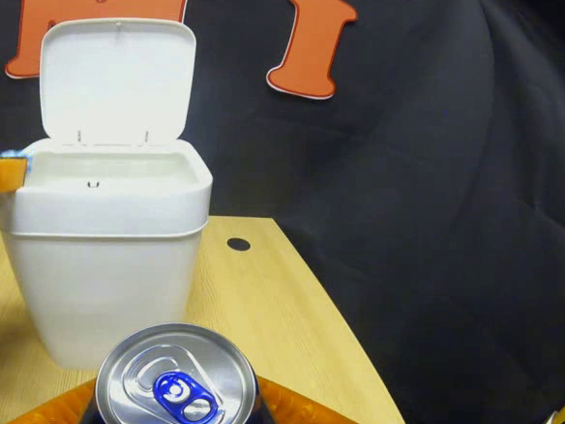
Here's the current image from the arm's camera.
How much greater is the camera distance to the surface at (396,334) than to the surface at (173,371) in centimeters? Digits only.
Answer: 65.8
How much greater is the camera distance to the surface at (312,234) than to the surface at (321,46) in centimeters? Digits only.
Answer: 28.2
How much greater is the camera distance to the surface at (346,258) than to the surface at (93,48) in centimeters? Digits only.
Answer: 52.7
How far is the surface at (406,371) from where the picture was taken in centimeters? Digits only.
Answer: 74.1
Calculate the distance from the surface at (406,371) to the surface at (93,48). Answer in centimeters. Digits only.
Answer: 104.0
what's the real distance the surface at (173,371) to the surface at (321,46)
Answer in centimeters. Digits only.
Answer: 62.5
